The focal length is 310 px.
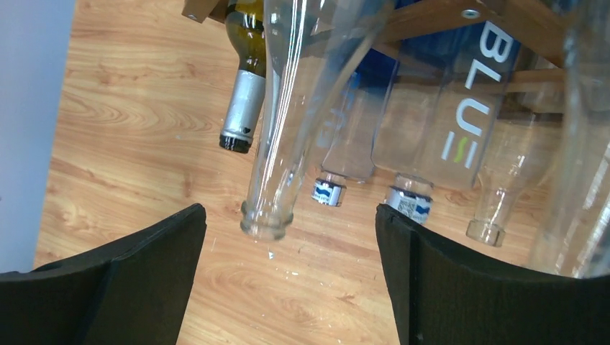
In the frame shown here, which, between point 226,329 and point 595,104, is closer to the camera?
point 595,104

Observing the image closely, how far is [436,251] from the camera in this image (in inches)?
3.42

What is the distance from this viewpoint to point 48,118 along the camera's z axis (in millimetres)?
593

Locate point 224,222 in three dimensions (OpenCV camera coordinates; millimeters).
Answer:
(-113, 76, 453)

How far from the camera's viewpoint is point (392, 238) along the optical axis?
121 millimetres

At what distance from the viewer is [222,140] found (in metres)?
0.27

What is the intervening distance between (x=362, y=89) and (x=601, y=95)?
196 millimetres

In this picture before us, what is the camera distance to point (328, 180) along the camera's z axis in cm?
31.9

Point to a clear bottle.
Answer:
(280, 144)

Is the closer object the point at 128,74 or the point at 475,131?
the point at 475,131

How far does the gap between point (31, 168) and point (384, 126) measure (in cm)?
68.2

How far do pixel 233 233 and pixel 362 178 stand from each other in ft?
0.72

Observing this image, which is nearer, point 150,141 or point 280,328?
point 280,328

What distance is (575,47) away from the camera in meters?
0.14

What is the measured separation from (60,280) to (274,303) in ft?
1.31

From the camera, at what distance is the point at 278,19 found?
16.2 cm

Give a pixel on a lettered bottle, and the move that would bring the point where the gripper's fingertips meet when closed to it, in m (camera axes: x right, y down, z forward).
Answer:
(460, 108), offset (0.110, -0.061, 0.053)

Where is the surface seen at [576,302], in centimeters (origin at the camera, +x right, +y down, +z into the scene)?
(4.0, 1.9, 4.4)

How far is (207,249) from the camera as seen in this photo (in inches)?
18.21

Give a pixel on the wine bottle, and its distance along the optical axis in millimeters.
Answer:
(243, 108), 262 millimeters
